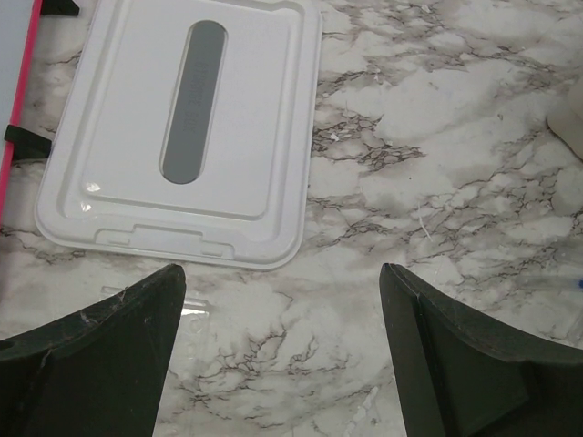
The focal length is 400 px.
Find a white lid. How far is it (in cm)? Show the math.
Location: (187, 137)
Edges: (65, 112), (311, 137)
Size in pixels = √((311 - 65)² + (137 - 112)²) = 247 px
True size ≈ 21.0 cm
Depth = focal length × true size / size in pixels = 400 × 21.0 / 247 = 34.0 cm
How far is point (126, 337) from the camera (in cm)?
9.6
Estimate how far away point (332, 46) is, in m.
0.409
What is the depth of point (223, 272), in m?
0.327
